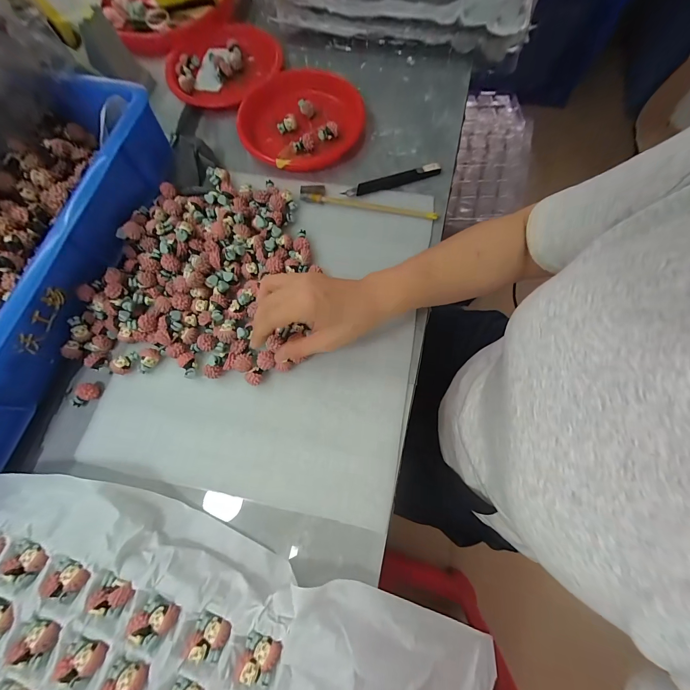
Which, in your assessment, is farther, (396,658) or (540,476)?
(396,658)

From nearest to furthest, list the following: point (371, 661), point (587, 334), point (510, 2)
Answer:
1. point (587, 334)
2. point (371, 661)
3. point (510, 2)

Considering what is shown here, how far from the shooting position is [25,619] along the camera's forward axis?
0.266m

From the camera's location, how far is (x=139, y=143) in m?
0.375

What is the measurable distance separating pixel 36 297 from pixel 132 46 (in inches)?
19.95

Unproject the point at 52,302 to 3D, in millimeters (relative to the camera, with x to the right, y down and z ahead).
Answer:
(-319, -46, 331)

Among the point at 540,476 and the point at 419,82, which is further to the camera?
the point at 419,82

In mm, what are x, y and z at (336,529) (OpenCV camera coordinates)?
(-8, 181, 297)

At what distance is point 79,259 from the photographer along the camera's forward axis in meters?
0.348

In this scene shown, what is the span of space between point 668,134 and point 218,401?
2.120 metres

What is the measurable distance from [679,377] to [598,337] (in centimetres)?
5.0

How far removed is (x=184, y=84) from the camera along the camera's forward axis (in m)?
0.470

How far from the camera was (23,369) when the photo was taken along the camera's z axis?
0.320 m

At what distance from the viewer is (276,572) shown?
0.286m

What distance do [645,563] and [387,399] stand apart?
0.212m

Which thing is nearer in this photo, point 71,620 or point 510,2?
point 71,620

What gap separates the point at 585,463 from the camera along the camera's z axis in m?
0.192

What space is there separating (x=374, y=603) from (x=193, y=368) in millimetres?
292

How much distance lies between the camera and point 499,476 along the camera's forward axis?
0.265m

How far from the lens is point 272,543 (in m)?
0.297

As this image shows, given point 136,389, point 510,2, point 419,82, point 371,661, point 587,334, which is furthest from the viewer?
point 419,82

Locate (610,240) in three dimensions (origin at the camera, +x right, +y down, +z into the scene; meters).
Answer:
(0.193, -0.076, 0.220)

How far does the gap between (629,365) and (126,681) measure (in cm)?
43.8
